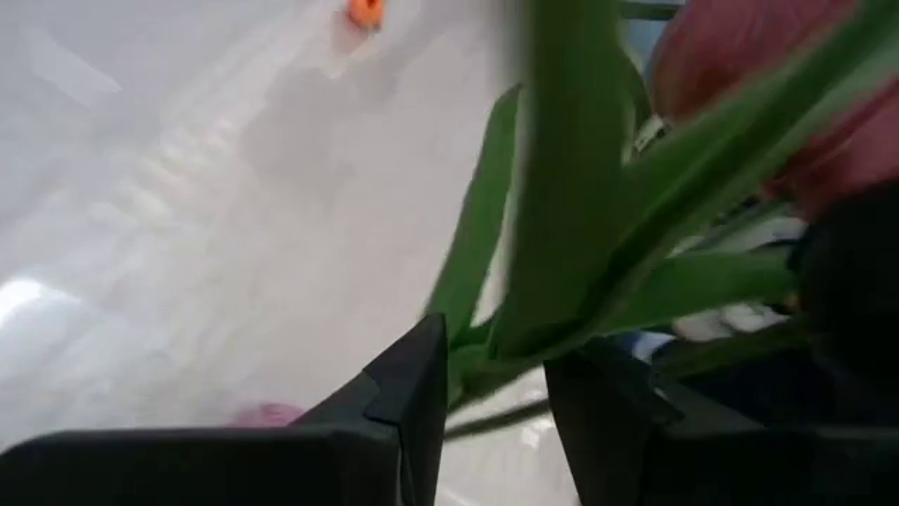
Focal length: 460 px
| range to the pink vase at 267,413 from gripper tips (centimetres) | 24.1 |
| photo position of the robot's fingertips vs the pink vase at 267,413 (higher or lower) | higher |
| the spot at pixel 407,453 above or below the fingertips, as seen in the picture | below |
